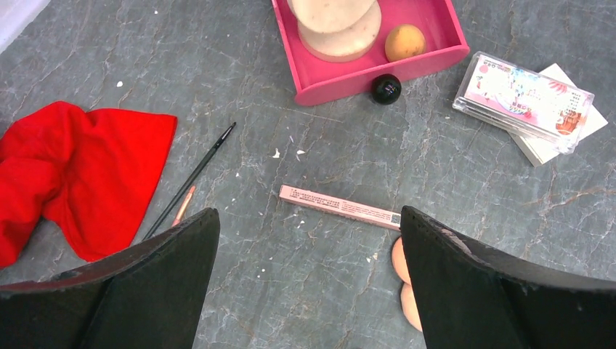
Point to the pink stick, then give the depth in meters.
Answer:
[340, 207], 0.297 meters

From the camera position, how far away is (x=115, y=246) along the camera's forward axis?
1.042 ft

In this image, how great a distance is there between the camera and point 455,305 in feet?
0.302

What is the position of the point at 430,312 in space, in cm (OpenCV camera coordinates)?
(4.2, 4.9, 11.1)

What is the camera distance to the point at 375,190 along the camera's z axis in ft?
1.047

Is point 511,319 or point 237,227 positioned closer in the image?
point 511,319

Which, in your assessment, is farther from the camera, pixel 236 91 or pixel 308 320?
pixel 236 91

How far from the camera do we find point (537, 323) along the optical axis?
5.8 centimetres

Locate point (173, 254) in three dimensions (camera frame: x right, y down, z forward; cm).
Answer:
(-4.4, 2.5, 9.9)

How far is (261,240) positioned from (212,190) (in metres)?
0.074

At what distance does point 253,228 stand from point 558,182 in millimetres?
309

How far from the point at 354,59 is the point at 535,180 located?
0.222 m

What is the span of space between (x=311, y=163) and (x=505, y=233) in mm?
203

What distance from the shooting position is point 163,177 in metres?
0.334

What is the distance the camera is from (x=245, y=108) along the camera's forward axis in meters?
0.344

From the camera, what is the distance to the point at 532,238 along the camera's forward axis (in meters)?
0.302

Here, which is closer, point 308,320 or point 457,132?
point 308,320

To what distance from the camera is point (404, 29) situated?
30.0cm
